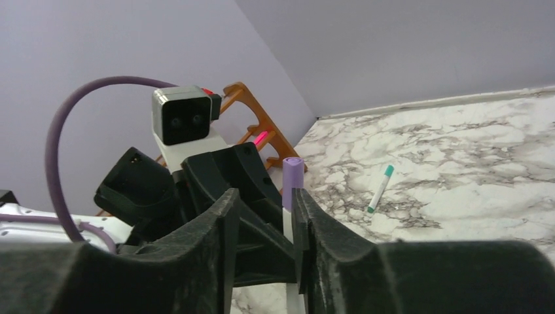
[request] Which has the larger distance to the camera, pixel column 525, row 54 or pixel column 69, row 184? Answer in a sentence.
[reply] Pixel column 69, row 184 is more distant.
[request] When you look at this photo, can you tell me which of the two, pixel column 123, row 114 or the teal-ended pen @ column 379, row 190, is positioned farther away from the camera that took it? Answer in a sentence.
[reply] The more distant is pixel column 123, row 114.
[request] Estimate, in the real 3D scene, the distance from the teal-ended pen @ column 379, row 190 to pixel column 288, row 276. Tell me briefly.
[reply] 0.457 m
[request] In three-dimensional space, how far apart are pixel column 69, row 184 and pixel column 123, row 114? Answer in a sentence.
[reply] It's about 0.206 m.
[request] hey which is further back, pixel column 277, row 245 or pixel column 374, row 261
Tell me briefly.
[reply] pixel column 277, row 245
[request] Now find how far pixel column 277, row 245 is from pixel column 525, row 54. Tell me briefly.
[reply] Around 0.635 m.
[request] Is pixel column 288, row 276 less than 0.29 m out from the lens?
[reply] Yes
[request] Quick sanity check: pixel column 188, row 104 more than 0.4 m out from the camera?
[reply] No
